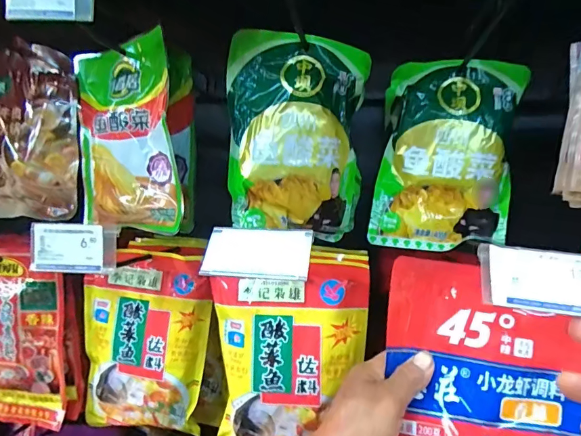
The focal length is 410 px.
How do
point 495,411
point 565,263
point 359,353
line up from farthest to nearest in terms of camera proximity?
point 359,353 > point 495,411 > point 565,263

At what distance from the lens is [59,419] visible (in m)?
0.49

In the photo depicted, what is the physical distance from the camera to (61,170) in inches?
19.67

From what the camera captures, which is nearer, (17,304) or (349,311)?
(349,311)

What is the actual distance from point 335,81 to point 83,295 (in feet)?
1.27

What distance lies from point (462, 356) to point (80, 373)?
44.4 cm

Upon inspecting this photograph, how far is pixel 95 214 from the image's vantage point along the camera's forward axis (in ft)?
1.51

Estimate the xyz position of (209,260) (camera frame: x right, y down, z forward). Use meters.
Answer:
(-0.060, 0.032, 0.304)

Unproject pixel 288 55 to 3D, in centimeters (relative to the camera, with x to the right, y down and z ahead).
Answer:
(-0.2, -16.7, 42.0)

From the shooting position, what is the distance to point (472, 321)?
367mm

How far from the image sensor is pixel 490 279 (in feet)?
0.89

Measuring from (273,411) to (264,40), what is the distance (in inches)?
14.63

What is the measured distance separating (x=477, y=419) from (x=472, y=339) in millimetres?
66

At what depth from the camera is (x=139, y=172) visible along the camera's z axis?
1.396 feet

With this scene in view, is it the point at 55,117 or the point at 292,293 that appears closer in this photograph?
the point at 292,293

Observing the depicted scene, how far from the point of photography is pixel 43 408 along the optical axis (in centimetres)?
50.4

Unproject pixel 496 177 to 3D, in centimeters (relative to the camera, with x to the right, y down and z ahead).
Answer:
(22.9, -4.6, 45.5)

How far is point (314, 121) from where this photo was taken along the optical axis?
413mm

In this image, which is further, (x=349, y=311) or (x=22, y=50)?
(x=22, y=50)

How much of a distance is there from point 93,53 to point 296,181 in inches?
10.72

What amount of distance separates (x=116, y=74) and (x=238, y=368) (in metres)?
0.33

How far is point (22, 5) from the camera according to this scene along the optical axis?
0.33 m

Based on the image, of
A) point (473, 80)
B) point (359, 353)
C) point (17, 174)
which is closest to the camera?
point (359, 353)
